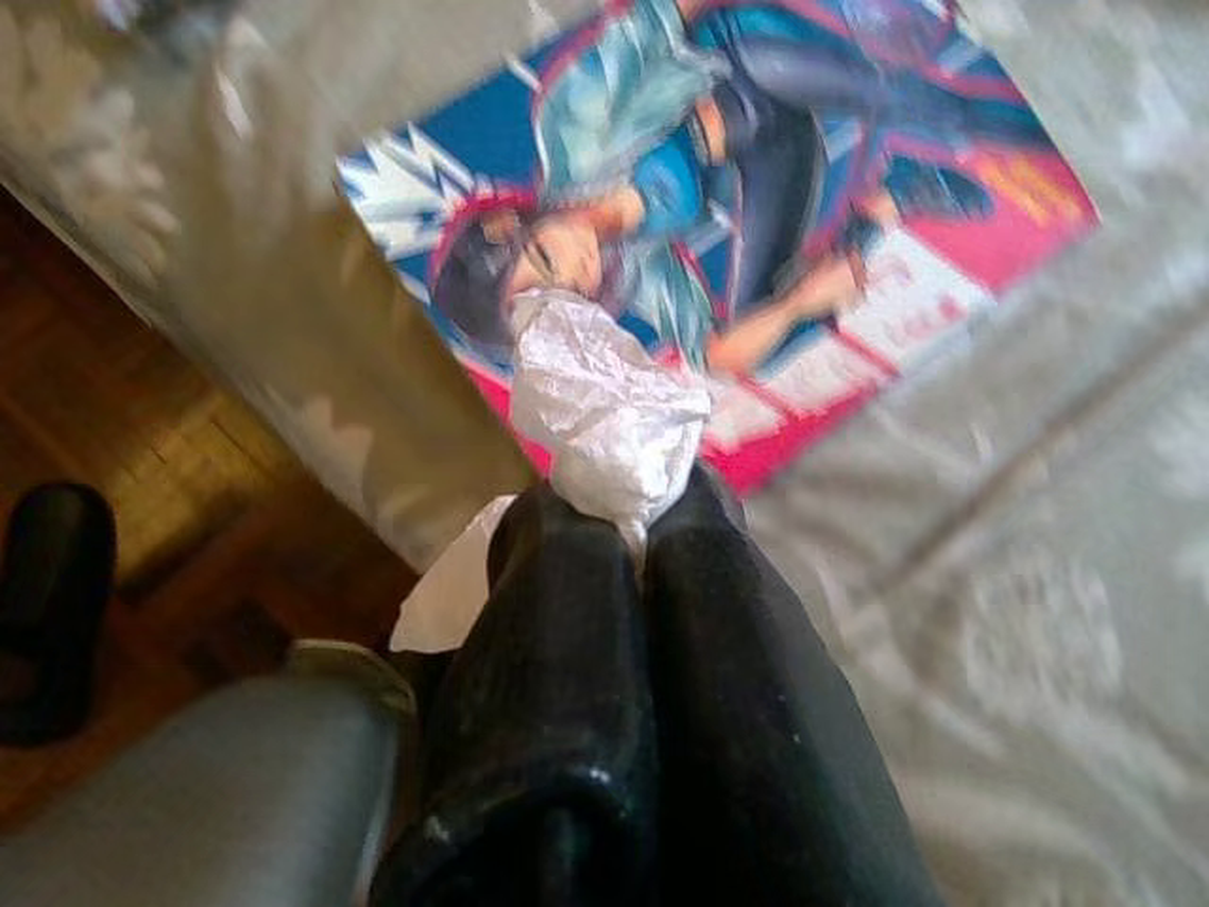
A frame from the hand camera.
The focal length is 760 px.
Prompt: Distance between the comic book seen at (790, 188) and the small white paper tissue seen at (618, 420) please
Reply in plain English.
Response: Roughly 0.179 m in a straight line.

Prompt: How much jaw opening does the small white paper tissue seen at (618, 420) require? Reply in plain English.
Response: 0.024 m, roughly.

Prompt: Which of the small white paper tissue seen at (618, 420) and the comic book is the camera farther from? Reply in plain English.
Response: The comic book is deeper.

